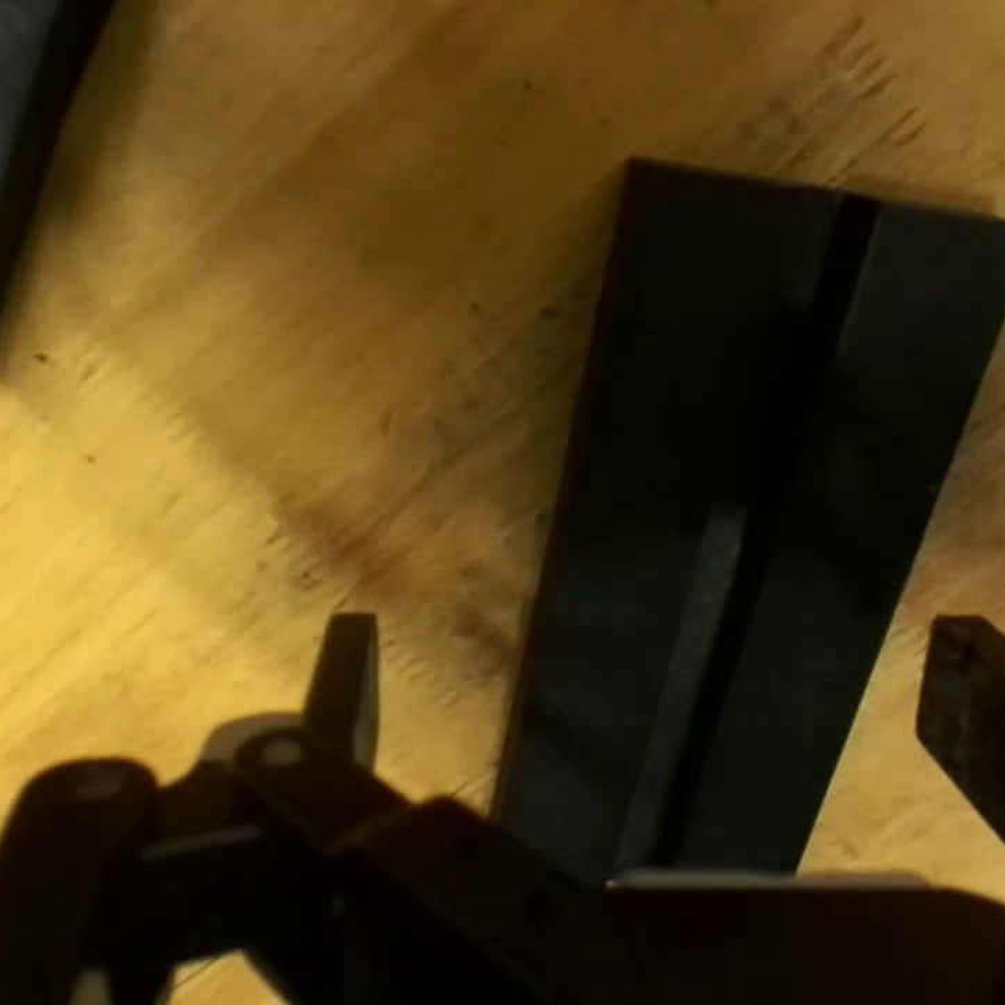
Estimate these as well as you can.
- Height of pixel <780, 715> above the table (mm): 15
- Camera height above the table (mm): 178
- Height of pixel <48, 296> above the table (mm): 0
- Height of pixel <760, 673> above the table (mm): 16
